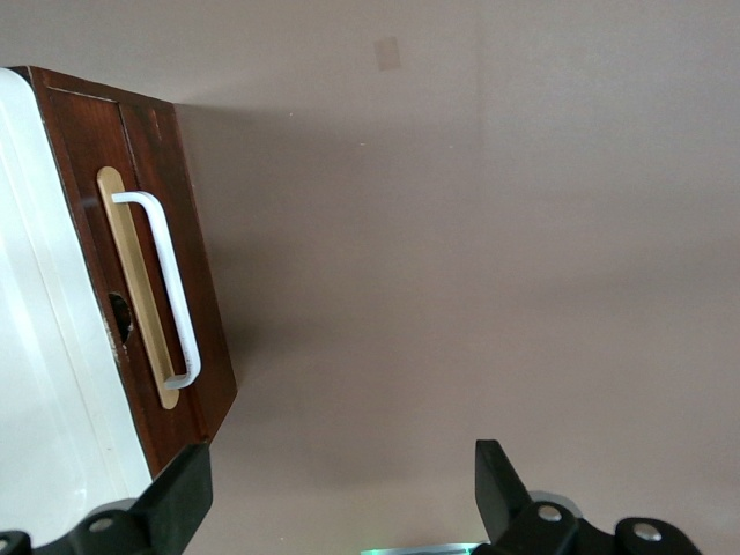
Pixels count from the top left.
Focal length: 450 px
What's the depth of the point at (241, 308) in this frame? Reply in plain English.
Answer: The camera is separated from the point at (241, 308) by 53.3 centimeters.
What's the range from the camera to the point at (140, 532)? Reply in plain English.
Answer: The z-distance from the camera to the point at (140, 532) is 10.2 centimeters.
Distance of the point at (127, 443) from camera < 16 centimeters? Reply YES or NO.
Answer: NO
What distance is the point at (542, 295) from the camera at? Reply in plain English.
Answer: The point at (542, 295) appears at a camera distance of 53.0 centimeters.
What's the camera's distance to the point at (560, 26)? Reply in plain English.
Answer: Looking through the camera, the point at (560, 26) is about 44.7 centimeters away.
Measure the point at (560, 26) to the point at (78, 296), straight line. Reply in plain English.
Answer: distance from the point at (560, 26) to the point at (78, 296) is roughly 49.2 centimeters
